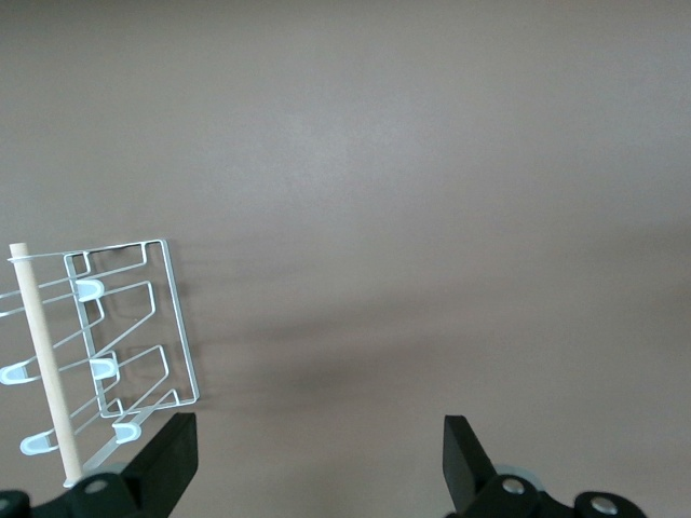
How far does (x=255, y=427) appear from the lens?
1.904 ft

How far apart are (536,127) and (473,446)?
1.695 ft

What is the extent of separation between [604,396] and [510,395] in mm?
134

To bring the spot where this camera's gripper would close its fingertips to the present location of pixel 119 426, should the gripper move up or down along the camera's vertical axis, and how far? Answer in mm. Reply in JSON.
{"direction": "down", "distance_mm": 102}

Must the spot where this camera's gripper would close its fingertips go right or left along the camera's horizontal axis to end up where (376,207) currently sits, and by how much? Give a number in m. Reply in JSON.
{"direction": "right", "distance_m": 0.046}

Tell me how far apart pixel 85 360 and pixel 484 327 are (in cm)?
53.0

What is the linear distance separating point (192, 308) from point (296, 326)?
0.462 feet

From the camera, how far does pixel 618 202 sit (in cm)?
55.1

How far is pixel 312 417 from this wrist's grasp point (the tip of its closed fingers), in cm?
44.4

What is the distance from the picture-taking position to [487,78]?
52.9cm

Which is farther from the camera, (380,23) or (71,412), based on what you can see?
(71,412)

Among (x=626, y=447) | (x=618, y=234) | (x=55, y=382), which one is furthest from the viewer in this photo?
(x=626, y=447)

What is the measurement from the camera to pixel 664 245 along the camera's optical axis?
22.01 inches

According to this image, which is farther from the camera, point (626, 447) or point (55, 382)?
point (626, 447)

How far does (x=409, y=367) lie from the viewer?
1.882 feet

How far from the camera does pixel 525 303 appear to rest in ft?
1.856

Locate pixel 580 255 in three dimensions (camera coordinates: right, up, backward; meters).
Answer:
(0.311, 0.011, -0.559)

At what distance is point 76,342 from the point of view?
1.830 feet

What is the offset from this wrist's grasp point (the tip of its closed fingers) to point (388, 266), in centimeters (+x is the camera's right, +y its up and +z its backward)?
(6.2, 5.9, -39.2)

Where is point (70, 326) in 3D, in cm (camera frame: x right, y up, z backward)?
(-37.4, -8.4, -55.8)

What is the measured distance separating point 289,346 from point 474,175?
0.334 metres

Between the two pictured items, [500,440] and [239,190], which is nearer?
[239,190]

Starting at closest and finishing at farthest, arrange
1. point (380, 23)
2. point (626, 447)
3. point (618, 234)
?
point (380, 23) < point (618, 234) < point (626, 447)

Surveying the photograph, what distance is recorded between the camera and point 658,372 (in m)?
0.581

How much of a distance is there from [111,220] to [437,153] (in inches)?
17.05

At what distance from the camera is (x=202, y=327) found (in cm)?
56.2

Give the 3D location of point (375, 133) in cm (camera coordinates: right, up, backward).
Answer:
(3.4, 16.7, -53.5)
